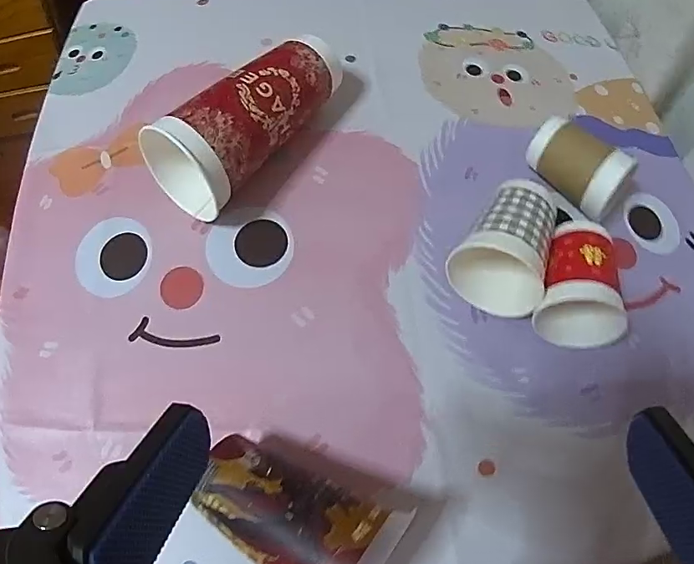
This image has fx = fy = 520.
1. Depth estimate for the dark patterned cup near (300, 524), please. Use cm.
25.8 cm
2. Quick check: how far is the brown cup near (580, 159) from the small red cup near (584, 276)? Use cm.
12.0 cm
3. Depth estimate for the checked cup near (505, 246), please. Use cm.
33.9 cm
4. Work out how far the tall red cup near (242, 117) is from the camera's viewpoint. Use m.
0.369 m
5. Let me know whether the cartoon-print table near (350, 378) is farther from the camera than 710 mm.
No
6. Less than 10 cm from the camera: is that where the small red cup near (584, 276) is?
No
